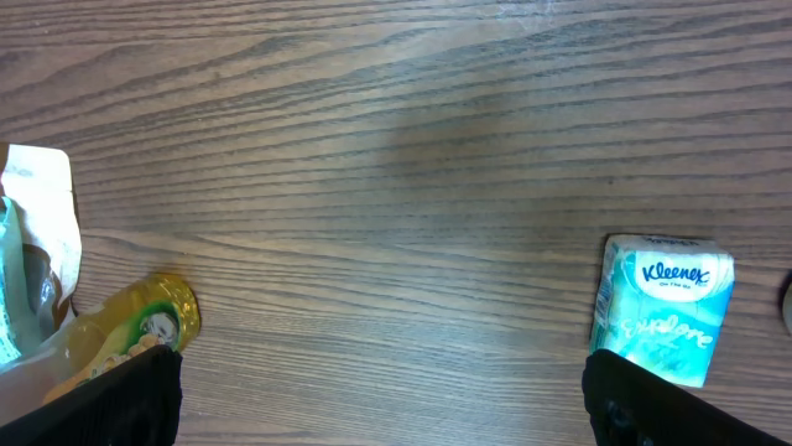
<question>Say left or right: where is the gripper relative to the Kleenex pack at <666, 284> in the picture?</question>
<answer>Left.</answer>
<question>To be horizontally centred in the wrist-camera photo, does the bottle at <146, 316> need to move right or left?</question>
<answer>Right.</answer>
